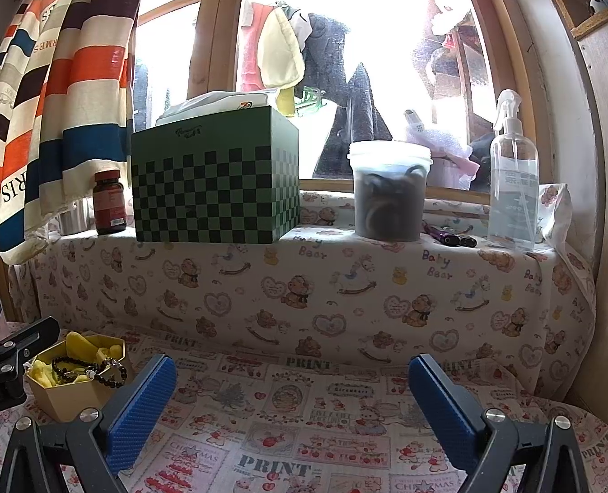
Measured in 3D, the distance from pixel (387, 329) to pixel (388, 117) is 68 cm.
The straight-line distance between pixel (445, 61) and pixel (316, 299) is 107 cm.
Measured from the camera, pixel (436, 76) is 80 cm away.
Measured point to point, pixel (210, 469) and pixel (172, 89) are 62 cm apart.
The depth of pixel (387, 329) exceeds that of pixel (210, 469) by 14 cm.
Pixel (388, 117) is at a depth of 74 cm.
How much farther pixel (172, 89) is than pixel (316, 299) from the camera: 18 cm.
